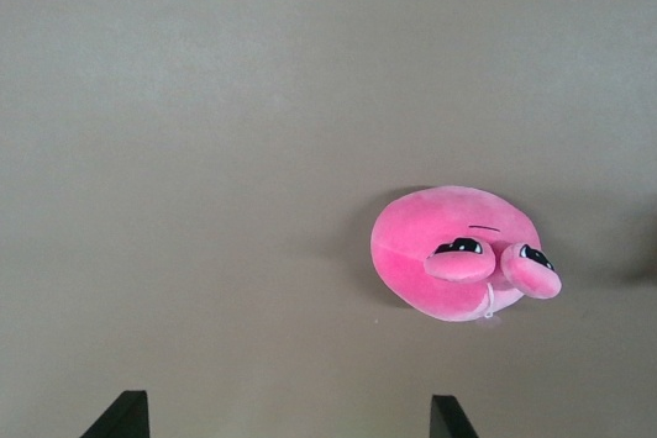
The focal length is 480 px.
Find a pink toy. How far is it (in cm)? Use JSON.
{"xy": [455, 251], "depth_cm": 44.9}
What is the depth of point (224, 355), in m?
0.694
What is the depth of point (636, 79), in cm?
56.0
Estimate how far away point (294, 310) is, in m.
0.667
